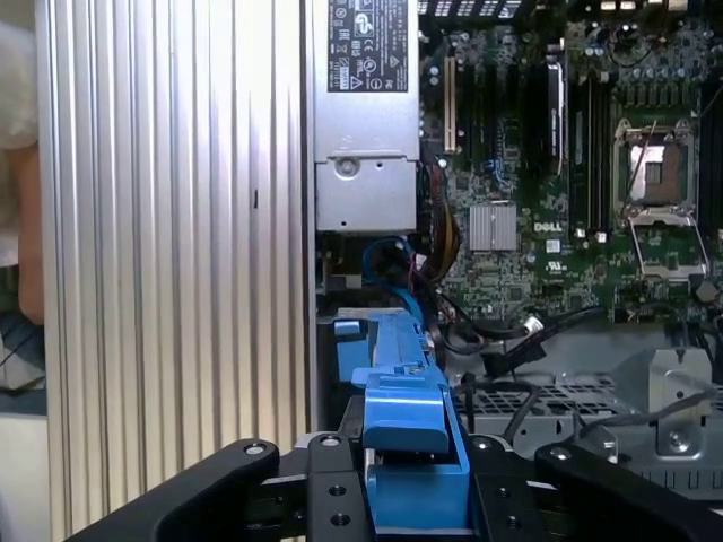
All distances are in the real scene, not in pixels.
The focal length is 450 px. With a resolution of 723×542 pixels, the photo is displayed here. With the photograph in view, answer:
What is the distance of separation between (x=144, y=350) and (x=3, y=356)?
387 mm

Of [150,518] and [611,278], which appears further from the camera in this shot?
[611,278]

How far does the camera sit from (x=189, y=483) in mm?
92

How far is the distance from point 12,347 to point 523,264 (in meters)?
0.742

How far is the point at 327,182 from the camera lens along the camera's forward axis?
28.0 cm

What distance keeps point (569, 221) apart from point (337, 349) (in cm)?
26.4

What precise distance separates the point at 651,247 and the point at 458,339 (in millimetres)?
203

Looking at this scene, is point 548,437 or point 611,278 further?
point 611,278

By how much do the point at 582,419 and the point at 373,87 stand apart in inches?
11.35

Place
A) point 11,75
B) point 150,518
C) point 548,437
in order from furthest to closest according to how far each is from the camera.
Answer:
1. point 11,75
2. point 548,437
3. point 150,518

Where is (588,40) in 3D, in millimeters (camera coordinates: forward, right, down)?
(405, 207, -216)

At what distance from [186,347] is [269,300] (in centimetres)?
9.7

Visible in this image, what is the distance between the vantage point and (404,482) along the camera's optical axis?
0.101m

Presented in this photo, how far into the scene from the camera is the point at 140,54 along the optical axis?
1.450 feet

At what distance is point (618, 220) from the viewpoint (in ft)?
1.380

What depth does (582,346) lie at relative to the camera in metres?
0.441

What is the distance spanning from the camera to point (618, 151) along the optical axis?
16.42 inches

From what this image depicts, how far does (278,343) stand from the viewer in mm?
456

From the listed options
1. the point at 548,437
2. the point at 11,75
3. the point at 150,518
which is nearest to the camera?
the point at 150,518

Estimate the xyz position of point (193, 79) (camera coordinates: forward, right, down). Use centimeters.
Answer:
(44.3, -16.8, -19.6)

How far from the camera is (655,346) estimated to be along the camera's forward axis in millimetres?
440

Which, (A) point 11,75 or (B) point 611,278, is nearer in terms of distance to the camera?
(B) point 611,278

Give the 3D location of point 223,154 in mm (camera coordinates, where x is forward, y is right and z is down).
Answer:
(446, -139, -122)
